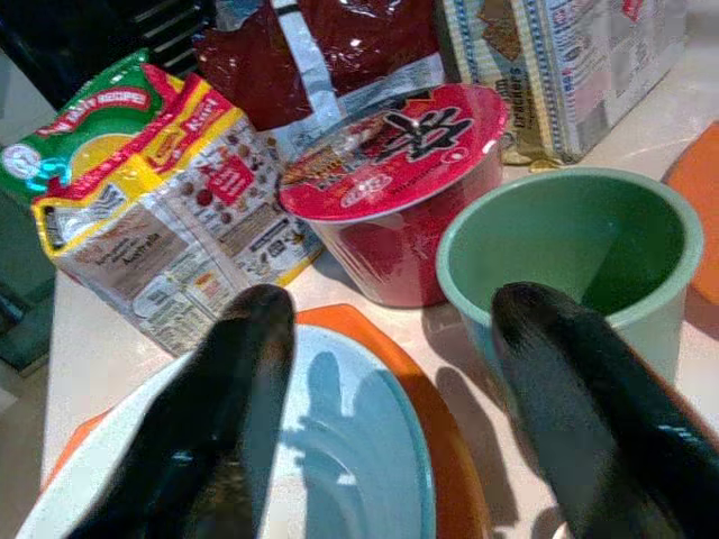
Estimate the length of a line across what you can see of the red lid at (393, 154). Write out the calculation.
Real span ~ 12.8 cm
Opposite edges: (286, 208), (501, 101)
Apparent span = sqrt((501 - 286)**2 + (208 - 101)**2) = 240 px
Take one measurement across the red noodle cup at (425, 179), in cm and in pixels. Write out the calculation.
Real span ~ 12.1 cm
Opposite edges: (338, 260), (505, 106)
Apparent span = sqrt((505 - 338)**2 + (260 - 106)**2) = 227 px
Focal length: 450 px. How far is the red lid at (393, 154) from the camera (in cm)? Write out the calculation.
Depth = focal length * real span / apparent span = 450 * 12.8 / 240 = 24.0 cm
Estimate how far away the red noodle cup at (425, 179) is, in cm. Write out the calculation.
Depth = focal length * real span / apparent span = 450 * 12.1 / 227 = 24.0 cm
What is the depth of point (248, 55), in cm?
30.0
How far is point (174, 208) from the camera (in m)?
0.272
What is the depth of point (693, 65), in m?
0.317
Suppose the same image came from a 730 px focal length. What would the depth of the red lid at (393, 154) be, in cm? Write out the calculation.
Depth = focal length * real span / apparent span = 730 * 12.8 / 240 = 38.9 cm
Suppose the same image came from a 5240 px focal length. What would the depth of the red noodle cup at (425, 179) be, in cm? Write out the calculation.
Depth = focal length * real span / apparent span = 5240 * 12.1 / 227 = 279.3 cm
